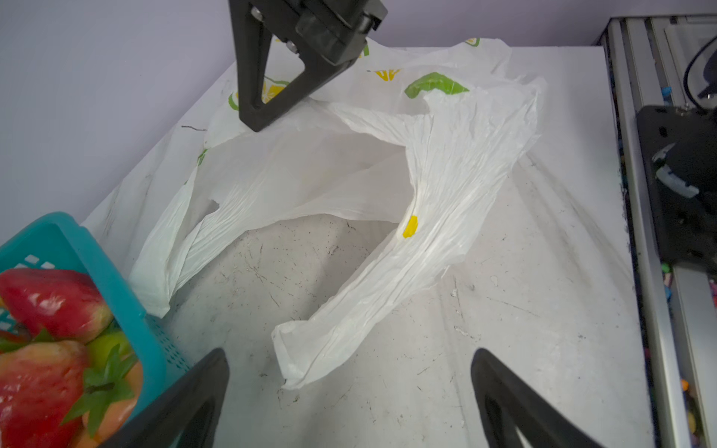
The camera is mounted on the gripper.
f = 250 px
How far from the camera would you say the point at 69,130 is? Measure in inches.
15.4 in.
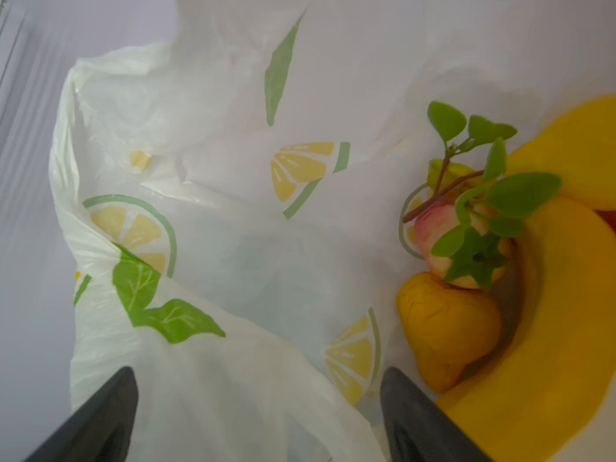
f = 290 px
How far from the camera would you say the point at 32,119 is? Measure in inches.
12.1 in.
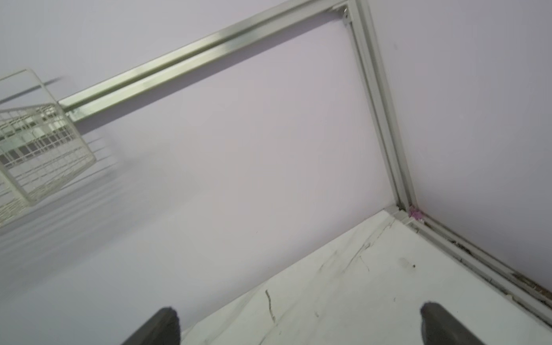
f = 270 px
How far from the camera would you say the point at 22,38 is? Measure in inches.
14.0 in.
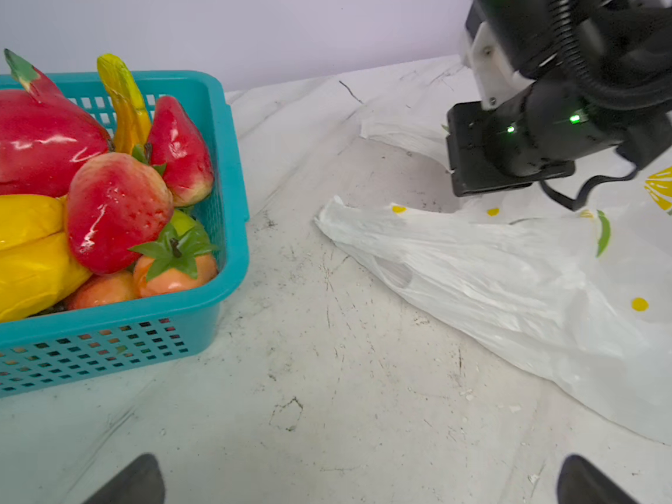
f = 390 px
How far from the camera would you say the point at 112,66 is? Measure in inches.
12.7 in.
